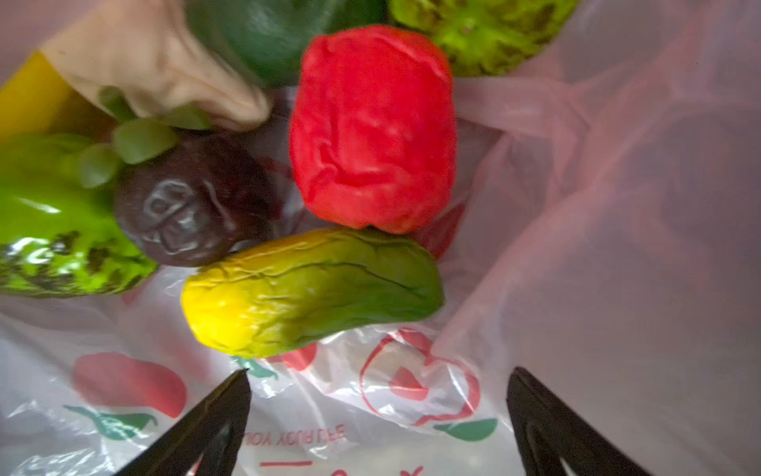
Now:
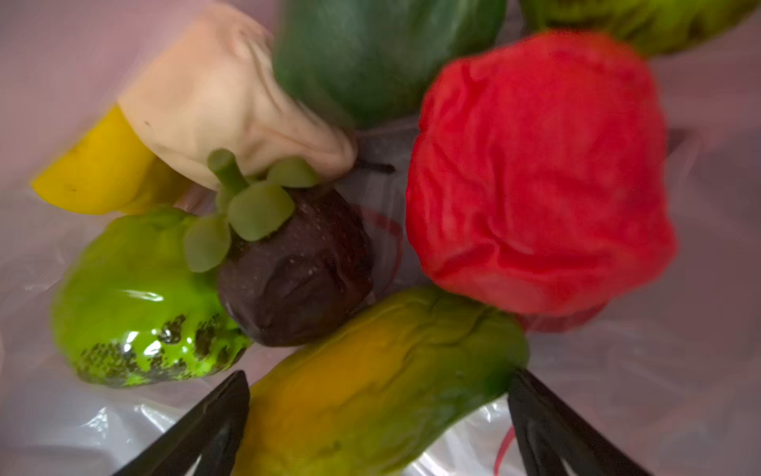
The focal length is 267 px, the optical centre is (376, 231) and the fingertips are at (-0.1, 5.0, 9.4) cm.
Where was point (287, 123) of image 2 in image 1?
[201, 67]
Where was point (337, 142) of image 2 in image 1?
[251, 91]
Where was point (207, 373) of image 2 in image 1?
[97, 291]
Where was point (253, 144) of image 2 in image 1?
[167, 83]
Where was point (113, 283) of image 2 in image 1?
[8, 190]
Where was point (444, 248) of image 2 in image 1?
[306, 174]
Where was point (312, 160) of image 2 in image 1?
[224, 104]
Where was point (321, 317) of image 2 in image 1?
[200, 238]
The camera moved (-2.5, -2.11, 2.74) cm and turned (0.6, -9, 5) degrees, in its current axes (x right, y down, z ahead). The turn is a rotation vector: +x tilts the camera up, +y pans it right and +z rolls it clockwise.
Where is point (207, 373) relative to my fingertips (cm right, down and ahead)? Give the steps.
Same point in image 1: (97, 291)
Lens distortion: small
Corrected for the turn = (97, 291) rotated by (-0.6, 9, -5) degrees = (178, 305)
Disparity in y = 305 - 373 = -68 px
Pixels from centre = 305 - 231 = 74 px
Depth = (focal length · move down - pixels from centre · move ahead) / disparity = (267 · (-2.11) - 74 · 2.74) / (-68) = (-563.37 - 202.76) / (-68) = -766.13 / (-68) = 11.3 cm
Right of the camera ≈ -7.1 cm
Down from the camera ≈ 5.7 cm
Offset = (right, down, depth) - fingertips = (-7.1, 5.7, 11.3) - (-0.1, 5.0, 9.4) = (-7.0, 0.7, 1.9) cm
Between the fingers? no
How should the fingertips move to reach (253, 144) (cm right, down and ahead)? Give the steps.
Same point in image 1: (167, 83)
Lens distortion: small, but non-square pixels can throw off triangulation
Depth by eye ≈ 10.0 cm
Right of the camera ≈ -4.6 cm
Down from the camera ≈ -3.0 cm
Offset = (right, down, depth) - fingertips = (-4.6, -3.0, 10.0) - (-0.1, 5.0, 9.4) = (-4.5, -8.0, 0.6) cm
Between the fingers? no
